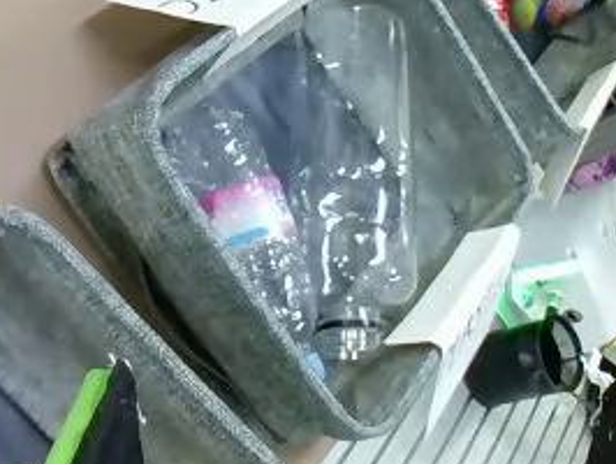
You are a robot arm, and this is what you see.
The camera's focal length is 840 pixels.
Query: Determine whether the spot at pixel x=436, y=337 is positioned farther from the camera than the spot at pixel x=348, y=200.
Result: no
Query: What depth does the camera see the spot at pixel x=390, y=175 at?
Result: 61.2cm or so.
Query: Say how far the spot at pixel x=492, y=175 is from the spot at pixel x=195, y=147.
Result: Somewhere around 25.3cm.
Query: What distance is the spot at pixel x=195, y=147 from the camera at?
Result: I'd estimate 46.8cm.
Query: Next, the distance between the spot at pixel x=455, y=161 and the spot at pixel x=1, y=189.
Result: Best guess: 34.0cm.
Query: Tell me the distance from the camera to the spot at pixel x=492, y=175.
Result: It's 62.0cm away.
